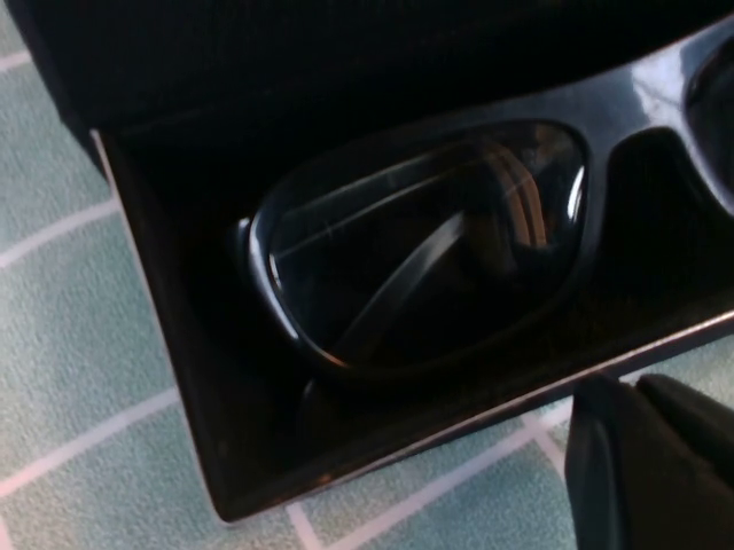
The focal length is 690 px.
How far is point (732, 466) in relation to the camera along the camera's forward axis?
0.082 m

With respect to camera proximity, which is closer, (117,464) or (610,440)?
(610,440)

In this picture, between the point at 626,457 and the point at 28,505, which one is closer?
the point at 626,457

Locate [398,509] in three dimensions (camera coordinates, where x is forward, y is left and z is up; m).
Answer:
(0.133, -0.007, -0.043)

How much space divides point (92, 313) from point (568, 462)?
0.311ft

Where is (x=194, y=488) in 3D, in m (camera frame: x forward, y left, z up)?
(0.132, 0.032, -0.039)

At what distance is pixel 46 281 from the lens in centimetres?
14.1

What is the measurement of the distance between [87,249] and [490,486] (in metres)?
0.094

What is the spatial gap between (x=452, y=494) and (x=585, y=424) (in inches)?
1.51

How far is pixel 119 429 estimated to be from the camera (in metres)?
0.134

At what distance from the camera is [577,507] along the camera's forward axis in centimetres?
10.8

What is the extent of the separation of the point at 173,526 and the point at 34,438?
3.2cm

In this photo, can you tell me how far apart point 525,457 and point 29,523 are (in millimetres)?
94

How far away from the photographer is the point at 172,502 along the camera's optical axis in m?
0.131

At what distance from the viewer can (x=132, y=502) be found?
131mm

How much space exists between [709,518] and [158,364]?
101mm

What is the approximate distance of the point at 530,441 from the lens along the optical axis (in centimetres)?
13.7

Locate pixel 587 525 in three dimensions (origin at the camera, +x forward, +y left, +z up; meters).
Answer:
(0.102, -0.033, -0.035)

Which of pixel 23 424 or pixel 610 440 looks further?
pixel 23 424

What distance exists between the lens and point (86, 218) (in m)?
0.145

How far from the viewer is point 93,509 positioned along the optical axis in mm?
130
